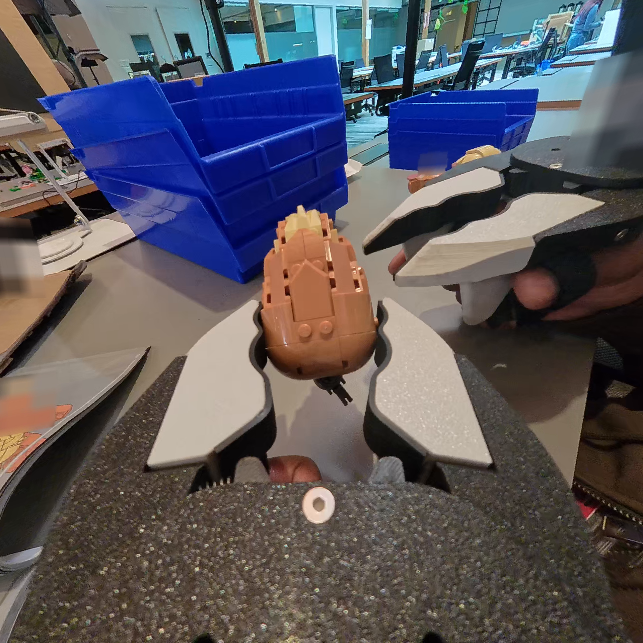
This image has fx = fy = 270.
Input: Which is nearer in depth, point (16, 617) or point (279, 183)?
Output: Point (16, 617).
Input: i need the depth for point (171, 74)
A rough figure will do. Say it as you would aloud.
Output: Two hundred fifty-two centimetres.
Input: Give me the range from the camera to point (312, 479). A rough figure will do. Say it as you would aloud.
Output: Ten centimetres.
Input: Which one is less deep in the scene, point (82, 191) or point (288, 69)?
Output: Point (288, 69).
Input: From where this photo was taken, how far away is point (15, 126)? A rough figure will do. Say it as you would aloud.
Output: Thirty-seven centimetres.
